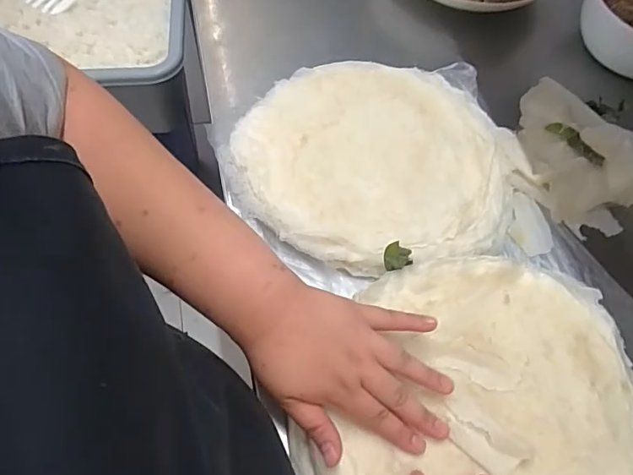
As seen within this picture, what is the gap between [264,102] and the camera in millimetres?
546

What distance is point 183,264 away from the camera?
33.6 cm

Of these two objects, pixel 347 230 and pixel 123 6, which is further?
pixel 123 6

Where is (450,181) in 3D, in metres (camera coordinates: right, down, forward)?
(0.139, -0.058, 0.497)

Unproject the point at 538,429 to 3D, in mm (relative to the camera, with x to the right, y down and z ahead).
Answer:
(175, 151, 378)

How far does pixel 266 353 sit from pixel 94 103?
0.218m

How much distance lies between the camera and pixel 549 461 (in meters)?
0.365

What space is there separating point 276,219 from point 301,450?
20.4 cm

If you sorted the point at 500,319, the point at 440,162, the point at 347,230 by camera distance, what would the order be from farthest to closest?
1. the point at 440,162
2. the point at 347,230
3. the point at 500,319

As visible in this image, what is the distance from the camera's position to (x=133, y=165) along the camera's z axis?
33.9cm

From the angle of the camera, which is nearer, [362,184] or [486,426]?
[486,426]

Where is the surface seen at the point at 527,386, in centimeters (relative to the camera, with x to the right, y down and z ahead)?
(17.3, 12.2, 39.3)

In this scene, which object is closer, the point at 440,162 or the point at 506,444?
the point at 506,444

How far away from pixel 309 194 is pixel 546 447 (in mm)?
296

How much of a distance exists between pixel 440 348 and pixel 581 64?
493mm

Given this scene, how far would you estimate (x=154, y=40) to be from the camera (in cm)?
86.3

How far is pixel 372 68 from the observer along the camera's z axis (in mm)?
575

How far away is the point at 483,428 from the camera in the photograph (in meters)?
0.367

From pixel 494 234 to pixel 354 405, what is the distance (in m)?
0.238

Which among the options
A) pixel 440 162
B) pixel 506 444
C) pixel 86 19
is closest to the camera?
pixel 506 444

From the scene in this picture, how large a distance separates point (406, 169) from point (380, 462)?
0.941 ft

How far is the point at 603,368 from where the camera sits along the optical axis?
399 millimetres

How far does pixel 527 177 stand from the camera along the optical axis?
50.9 centimetres
